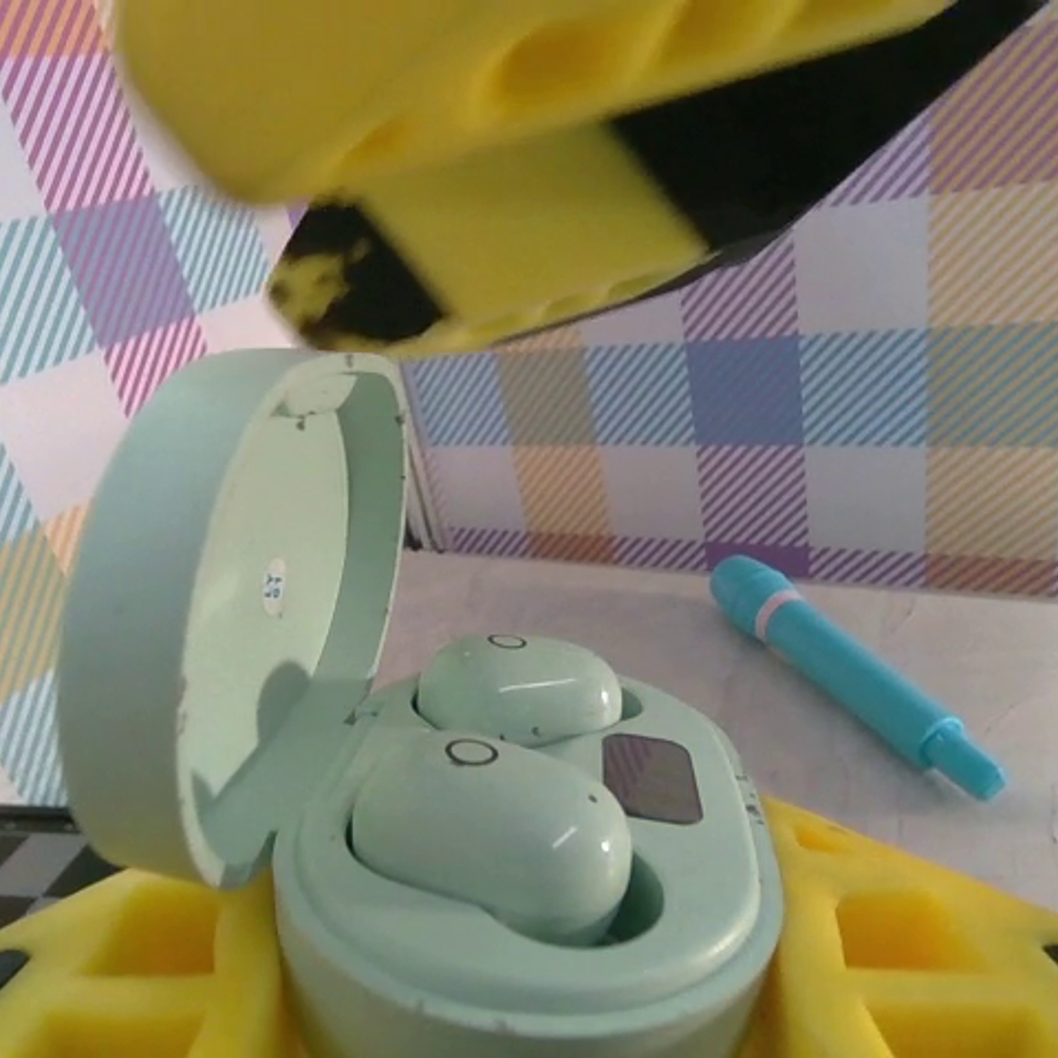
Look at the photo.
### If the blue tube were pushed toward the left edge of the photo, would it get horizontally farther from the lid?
no

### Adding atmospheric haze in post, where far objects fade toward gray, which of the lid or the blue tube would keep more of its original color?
the lid

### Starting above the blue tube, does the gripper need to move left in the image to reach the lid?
yes

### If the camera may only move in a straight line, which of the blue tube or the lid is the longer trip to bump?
the blue tube

